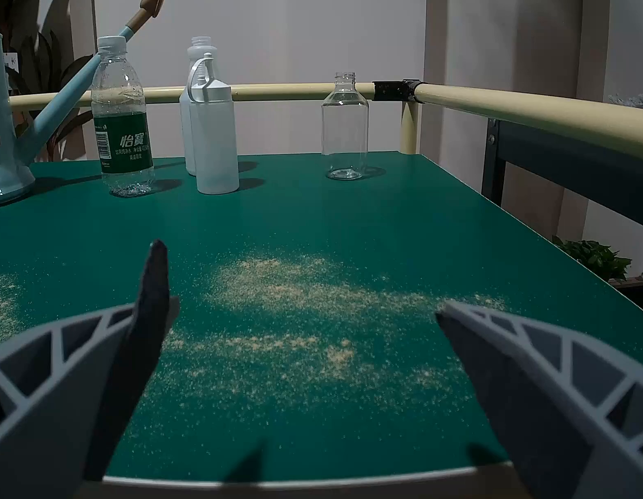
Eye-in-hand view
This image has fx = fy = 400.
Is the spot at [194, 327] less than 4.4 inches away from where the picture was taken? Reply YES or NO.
NO
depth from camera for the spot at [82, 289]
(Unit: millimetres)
263 millimetres
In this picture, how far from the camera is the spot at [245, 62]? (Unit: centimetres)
150.0 centimetres
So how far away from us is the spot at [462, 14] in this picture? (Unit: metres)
1.500 metres
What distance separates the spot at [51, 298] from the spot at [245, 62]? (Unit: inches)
58.2 inches
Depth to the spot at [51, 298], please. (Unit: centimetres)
25.0 centimetres
